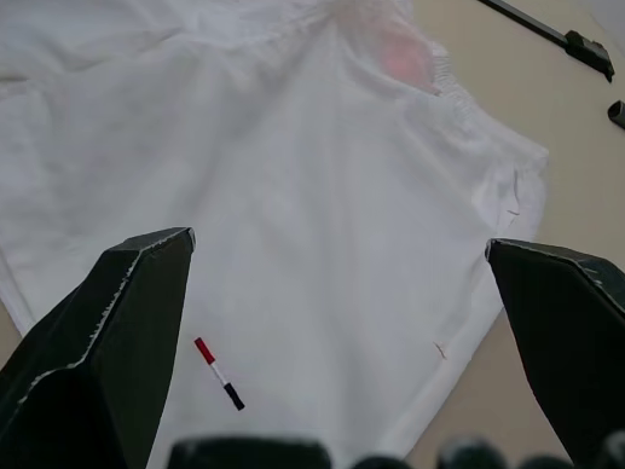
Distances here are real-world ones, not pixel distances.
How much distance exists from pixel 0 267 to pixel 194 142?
0.382 ft

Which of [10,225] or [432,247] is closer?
[10,225]

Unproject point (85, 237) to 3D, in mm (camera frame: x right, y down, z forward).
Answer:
(-105, 1, 221)

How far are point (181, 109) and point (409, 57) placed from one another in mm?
213

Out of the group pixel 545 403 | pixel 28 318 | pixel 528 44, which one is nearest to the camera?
pixel 545 403

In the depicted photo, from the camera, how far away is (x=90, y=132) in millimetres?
246

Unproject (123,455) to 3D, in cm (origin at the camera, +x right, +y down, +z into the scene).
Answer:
(-2.5, 2.9, 6.5)

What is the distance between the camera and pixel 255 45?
324mm

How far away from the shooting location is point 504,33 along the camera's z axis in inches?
21.11

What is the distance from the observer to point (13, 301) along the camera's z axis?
0.20 m

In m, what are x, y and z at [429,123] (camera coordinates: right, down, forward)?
(0.094, -0.089, 0.379)

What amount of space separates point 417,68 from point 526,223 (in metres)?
0.16

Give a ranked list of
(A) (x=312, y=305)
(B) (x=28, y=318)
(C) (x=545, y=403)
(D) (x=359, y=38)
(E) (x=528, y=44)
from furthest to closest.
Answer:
(E) (x=528, y=44) > (D) (x=359, y=38) > (A) (x=312, y=305) > (B) (x=28, y=318) > (C) (x=545, y=403)

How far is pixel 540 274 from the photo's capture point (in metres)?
0.08

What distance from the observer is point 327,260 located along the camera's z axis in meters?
0.28

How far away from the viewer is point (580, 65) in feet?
1.91

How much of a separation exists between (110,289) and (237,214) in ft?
0.65

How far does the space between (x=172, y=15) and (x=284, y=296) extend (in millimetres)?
202

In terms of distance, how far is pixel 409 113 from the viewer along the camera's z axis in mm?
373

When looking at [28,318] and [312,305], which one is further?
[312,305]

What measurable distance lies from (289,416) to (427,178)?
19.8 centimetres

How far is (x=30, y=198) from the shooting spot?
0.22 metres

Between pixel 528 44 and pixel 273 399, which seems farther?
pixel 528 44
